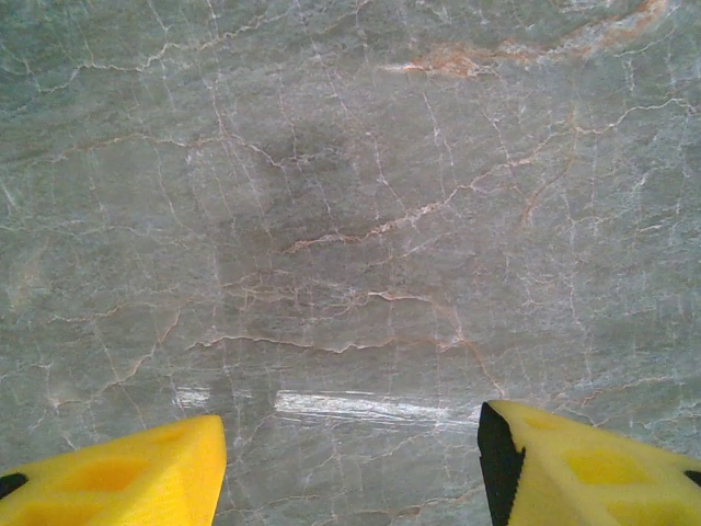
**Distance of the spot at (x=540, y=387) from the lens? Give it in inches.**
about 7.0 in

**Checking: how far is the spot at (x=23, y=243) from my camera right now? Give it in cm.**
about 14.5 cm

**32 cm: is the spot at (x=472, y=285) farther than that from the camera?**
no

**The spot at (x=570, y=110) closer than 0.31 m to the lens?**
yes

